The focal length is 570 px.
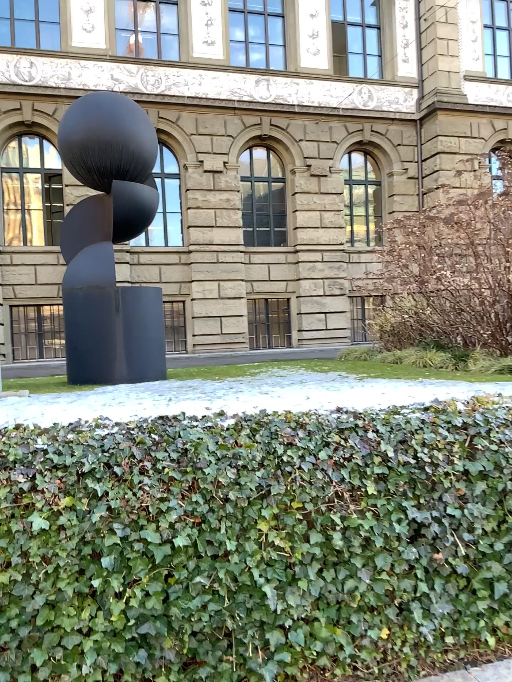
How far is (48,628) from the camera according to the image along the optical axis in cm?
220

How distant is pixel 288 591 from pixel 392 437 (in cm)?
92

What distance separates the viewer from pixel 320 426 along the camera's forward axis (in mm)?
2885

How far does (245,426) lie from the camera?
2789 mm

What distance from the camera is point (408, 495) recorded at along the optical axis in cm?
272

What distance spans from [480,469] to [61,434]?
2046mm

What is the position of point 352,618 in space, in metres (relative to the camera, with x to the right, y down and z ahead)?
(0.43, 1.27, 2.53)

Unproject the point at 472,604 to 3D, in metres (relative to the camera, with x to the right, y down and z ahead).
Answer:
(1.03, 1.29, 2.69)

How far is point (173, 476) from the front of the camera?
2447 mm

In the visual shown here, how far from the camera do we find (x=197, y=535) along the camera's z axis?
2.38m

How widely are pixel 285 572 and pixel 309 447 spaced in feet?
1.85

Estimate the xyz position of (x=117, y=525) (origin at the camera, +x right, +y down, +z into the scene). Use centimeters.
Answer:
(-56, 78, 230)

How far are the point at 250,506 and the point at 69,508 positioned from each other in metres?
0.76

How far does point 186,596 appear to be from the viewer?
2344mm

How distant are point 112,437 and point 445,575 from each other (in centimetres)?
171

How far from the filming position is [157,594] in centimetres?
231

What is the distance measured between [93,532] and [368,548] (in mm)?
1232

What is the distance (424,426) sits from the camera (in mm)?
3014
